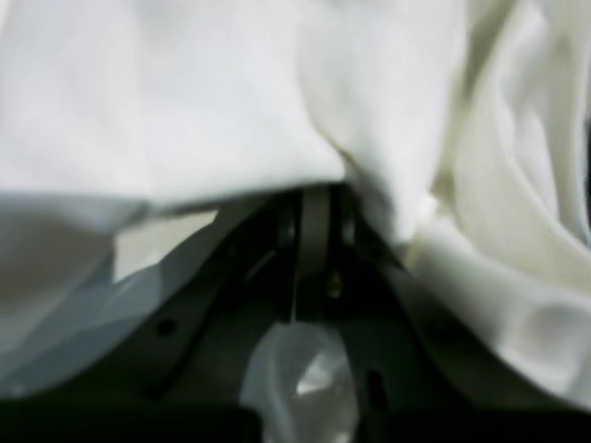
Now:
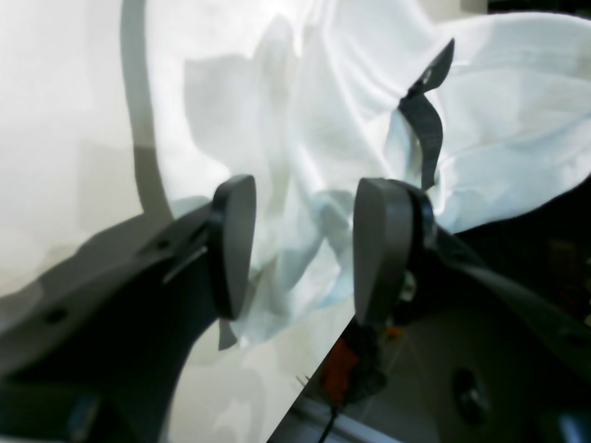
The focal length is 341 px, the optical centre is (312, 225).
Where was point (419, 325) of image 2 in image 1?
on the gripper
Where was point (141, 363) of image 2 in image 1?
on the gripper
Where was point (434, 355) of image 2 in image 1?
on the gripper
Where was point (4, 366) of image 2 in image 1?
on the gripper
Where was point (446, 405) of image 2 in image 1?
on the gripper
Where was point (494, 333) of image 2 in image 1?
on the gripper
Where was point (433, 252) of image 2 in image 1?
on the gripper
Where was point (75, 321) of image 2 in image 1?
on the gripper
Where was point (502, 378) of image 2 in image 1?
on the gripper
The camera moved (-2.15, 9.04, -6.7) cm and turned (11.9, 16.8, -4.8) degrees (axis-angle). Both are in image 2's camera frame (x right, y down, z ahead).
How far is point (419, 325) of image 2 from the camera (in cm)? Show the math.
Match in image 1: it moves with the camera, so can't triangulate
Depth ≈ 8.9 cm
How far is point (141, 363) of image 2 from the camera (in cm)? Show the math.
Match in image 1: it moves with the camera, so can't triangulate
Depth ≈ 6.8 cm
